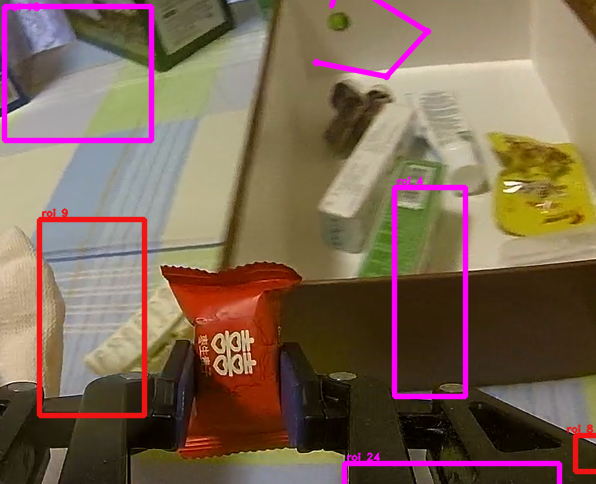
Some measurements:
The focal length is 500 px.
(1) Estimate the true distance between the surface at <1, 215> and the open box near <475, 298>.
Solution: 478 mm.
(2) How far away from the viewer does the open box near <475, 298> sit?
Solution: 210 mm.
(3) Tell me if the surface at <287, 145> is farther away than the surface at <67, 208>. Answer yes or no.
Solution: No.
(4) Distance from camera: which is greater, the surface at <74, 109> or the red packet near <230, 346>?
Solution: The surface at <74, 109>.
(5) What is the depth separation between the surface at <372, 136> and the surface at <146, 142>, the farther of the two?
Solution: 124 mm.
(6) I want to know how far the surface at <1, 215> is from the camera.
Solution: 481 mm.
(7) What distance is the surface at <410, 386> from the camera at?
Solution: 287 mm.
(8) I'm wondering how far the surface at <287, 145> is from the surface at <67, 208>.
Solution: 242 mm.
